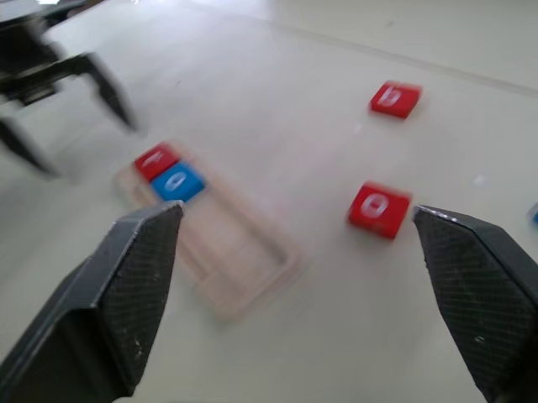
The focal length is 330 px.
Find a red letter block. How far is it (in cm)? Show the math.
Location: (378, 210)
Edges: (354, 200), (404, 217)
Apparent size = √((404 − 354)² + (217 − 200)²) = 53 px
True size ≈ 3.1 cm
Depth = focal length × true size / apparent size = 330 × 3.1 / 53 = 19.3 cm
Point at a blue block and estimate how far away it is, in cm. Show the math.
Location: (180, 182)
Edges: (161, 197), (195, 171)
Apparent size = √((195 − 161)² + (197 − 171)²) = 43 px
True size ≈ 3.3 cm
Depth = focal length × true size / apparent size = 330 × 3.3 / 43 = 25.3 cm
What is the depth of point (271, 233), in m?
0.214
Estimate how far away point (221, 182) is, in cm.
25.4
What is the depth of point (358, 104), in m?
0.267
